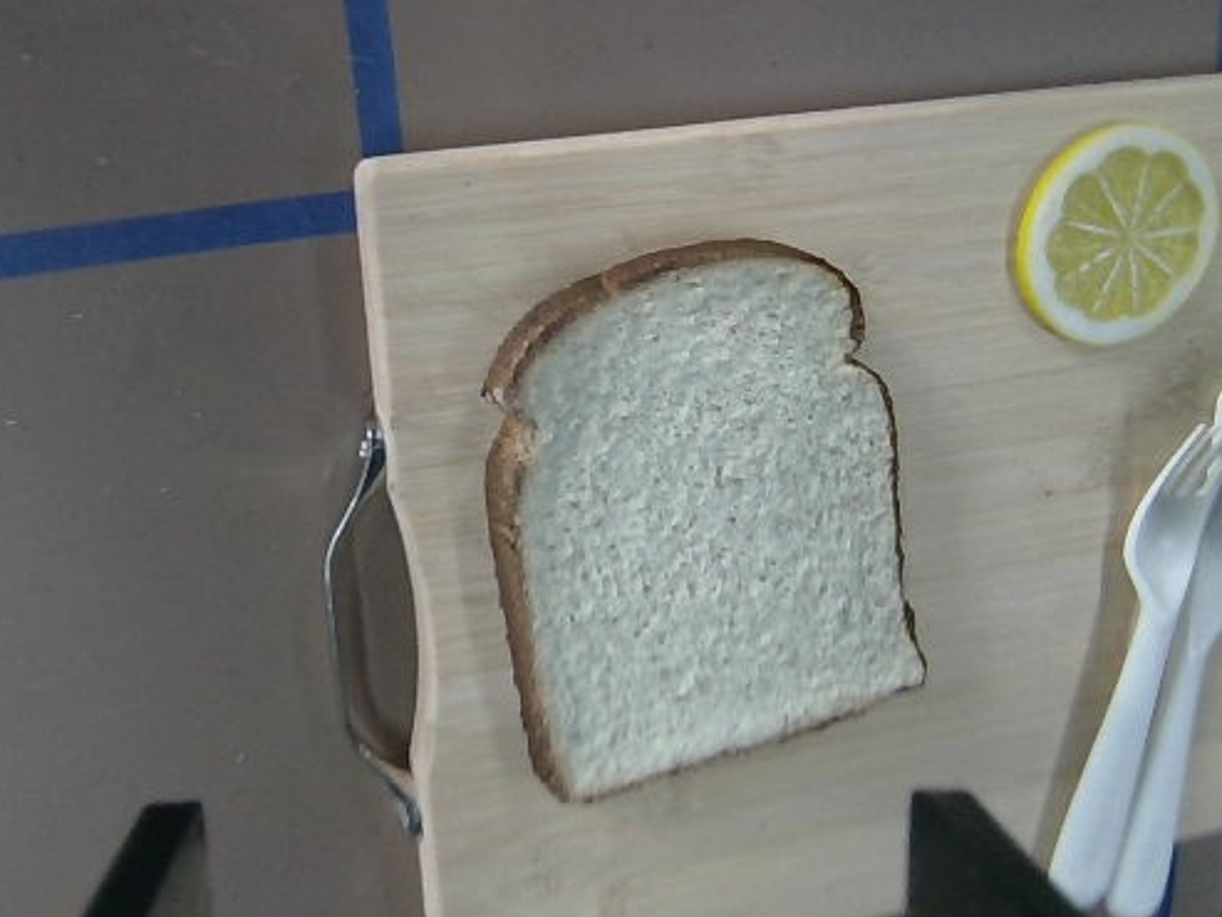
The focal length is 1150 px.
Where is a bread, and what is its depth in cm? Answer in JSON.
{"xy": [692, 474], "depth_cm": 28.7}
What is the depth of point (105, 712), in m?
0.29
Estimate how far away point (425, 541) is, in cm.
28.6
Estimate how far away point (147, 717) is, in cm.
29.7
